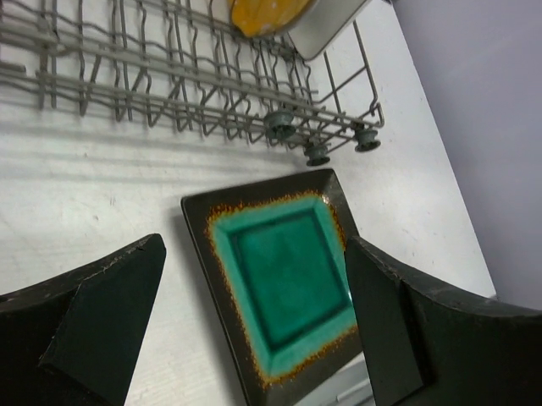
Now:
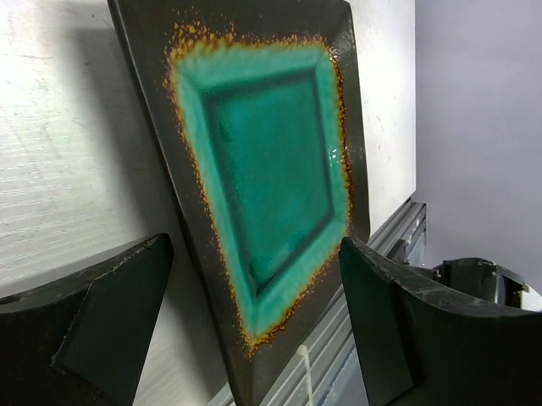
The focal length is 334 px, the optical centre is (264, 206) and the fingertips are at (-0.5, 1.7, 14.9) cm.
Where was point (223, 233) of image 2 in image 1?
[241, 303]
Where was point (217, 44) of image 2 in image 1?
[233, 210]
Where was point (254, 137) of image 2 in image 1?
[265, 252]
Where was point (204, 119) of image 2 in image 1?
[229, 245]
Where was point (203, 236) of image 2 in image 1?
[224, 301]
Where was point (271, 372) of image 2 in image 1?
[281, 404]
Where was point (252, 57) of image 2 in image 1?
[258, 211]
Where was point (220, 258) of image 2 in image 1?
[237, 316]
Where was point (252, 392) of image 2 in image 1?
out of view
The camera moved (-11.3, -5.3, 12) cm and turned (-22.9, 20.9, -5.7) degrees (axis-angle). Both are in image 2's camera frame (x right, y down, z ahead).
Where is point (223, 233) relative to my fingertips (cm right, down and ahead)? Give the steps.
In image 1: (241, 303)
Lens distortion: small
With the camera's turn undone = (241, 303) rotated by (22.9, -20.9, 5.7) degrees = (107, 159)
Shift in x = 107 - 223 = -116 px
Pixels from centre = 107 - 264 = -157 px
Depth = (focal length * move right - pixels from centre * move ahead) / shift = (334 * (-11.3) - (-157) * 12) / (-116) = (-3774.2 - (-1884)) / (-116) = -1890.2 / (-116) = 16.3 cm
Right of the camera = (x - centre x) * depth / focal length = (223 - 264) * 16.3 / 334 = -2.0 cm
Down from the camera = (y - centre y) * depth / focal length = (233 - 206) * 16.3 / 334 = 1.3 cm
From the fingertips = (right, down, depth) - fingertips = (-2.0, 1.3, 16.3) - (-0.5, 1.7, 14.9) = (-1.5, -0.4, 1.4) cm
If I closed now, would that point be between the fingertips? maybe
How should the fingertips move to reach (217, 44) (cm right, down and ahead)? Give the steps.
In image 1: (233, 210)
Lens distortion: small
With the camera's turn undone = (233, 210) rotated by (22.9, -20.9, 5.7) degrees = (96, 49)
Shift in x = 96 - 217 = -121 px
Pixels from centre = 96 - 264 = -168 px
Depth = (focal length * move right - pixels from centre * move ahead) / shift = (334 * (-11.3) - (-168) * 12) / (-121) = (-3774.2 - (-2016)) / (-121) = -1758.2 / (-121) = 14.5 cm
Right of the camera = (x - centre x) * depth / focal length = (217 - 264) * 14.5 / 334 = -2.0 cm
Down from the camera = (y - centre y) * depth / focal length = (44 - 206) * 14.5 / 334 = -7.0 cm
From the fingertips = (right, down, depth) - fingertips = (-2.0, -7.0, 14.5) - (-0.5, 1.7, 14.9) = (-1.5, -8.7, -0.4) cm
If I closed now, would that point be between the fingertips? no
